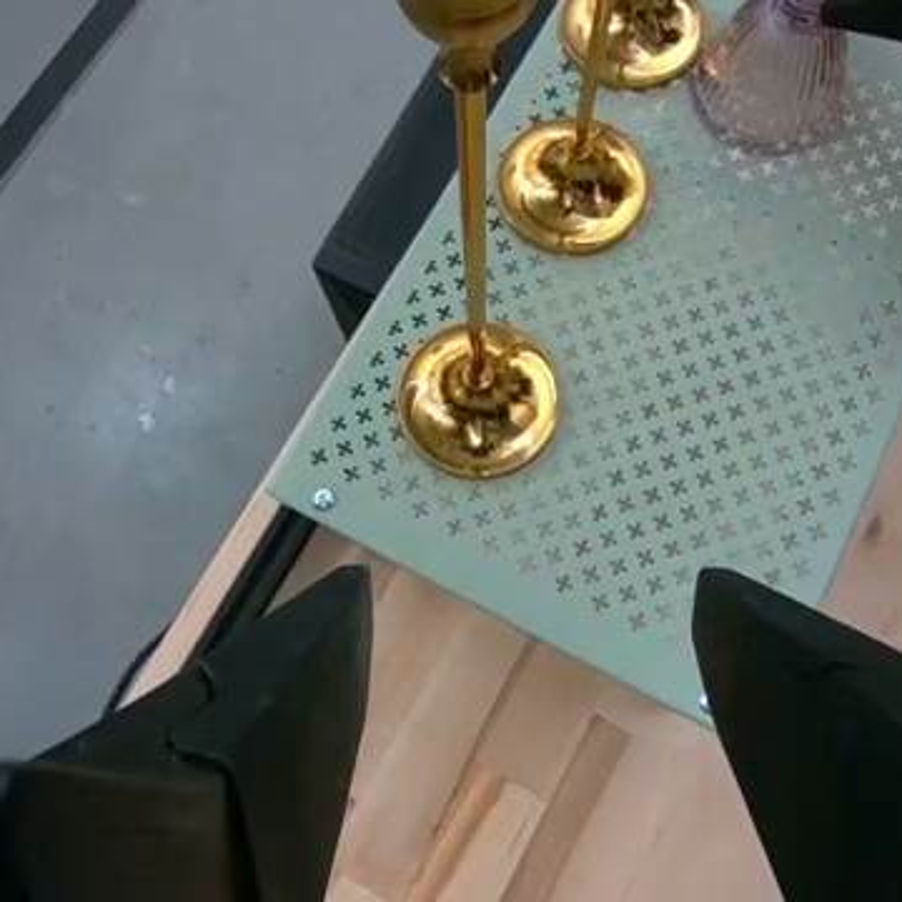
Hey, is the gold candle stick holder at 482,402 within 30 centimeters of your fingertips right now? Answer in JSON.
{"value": true}

